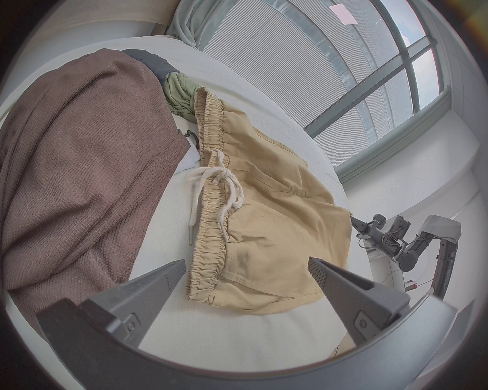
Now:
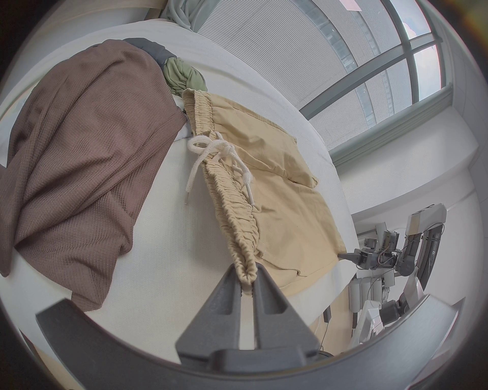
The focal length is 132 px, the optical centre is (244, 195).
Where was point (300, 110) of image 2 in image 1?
[304, 128]
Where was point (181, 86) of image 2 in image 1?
[184, 105]
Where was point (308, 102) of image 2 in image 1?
[311, 122]
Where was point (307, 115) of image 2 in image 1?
[311, 134]
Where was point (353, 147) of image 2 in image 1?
[357, 163]
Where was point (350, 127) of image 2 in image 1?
[353, 143]
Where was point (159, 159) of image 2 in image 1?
[153, 201]
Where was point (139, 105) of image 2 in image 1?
[129, 129]
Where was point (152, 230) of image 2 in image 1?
hidden
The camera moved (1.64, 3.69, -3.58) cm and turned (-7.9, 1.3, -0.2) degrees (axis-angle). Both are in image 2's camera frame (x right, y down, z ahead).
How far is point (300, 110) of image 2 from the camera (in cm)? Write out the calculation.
In image 1: (304, 128)
Lens distortion: too large to triangulate
Depth ≈ 125.1 cm
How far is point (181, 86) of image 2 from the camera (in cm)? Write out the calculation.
In image 1: (184, 105)
Lens distortion: too large to triangulate
Depth ≈ 20.4 cm
